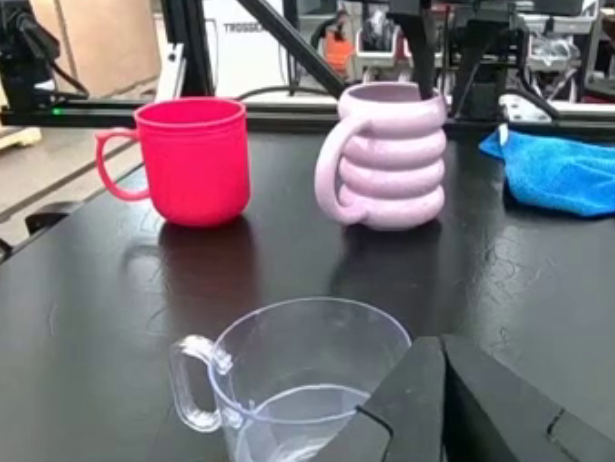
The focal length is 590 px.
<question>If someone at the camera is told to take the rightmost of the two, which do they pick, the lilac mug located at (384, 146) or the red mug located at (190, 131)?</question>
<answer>the lilac mug</answer>
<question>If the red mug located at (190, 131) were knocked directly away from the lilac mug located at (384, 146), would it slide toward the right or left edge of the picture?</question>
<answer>left</answer>
